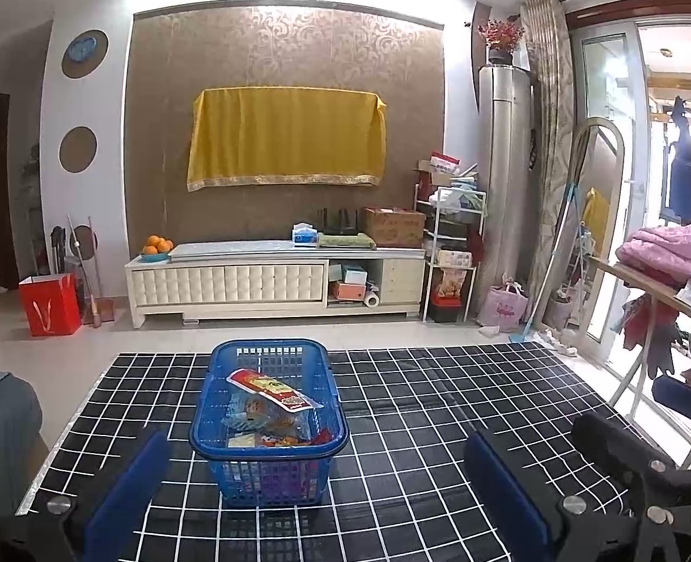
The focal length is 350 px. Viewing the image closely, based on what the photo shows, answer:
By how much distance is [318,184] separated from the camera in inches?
82.56

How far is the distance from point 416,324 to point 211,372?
1749 mm

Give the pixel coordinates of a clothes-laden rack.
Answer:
[689,299]

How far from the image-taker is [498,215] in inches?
80.04

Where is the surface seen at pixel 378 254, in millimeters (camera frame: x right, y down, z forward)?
(190, -153, 1974)

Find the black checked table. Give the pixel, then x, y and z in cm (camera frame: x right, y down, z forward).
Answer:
(423, 457), at (12.8, 27.3, 48.7)

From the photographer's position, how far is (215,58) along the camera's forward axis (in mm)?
1744

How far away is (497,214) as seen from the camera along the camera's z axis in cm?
203.7

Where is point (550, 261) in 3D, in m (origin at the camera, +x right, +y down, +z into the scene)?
(1.298, -0.164, 1.929)

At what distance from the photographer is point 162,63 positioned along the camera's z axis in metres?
1.667

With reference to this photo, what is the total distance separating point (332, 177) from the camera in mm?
2072

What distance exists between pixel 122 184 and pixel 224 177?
0.687m

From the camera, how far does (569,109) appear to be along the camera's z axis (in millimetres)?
1721

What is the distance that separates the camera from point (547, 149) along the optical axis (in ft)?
6.183

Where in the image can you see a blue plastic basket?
(219, 409)

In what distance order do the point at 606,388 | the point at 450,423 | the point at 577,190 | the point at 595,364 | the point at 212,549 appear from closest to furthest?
the point at 212,549 < the point at 450,423 < the point at 606,388 < the point at 595,364 < the point at 577,190

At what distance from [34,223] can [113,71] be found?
1.839 meters

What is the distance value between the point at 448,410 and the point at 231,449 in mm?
439

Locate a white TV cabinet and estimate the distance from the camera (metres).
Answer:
[275, 282], 1.894 metres

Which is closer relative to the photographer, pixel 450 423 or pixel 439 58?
pixel 450 423

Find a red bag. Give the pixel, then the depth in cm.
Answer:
(50,304), 149.7 cm
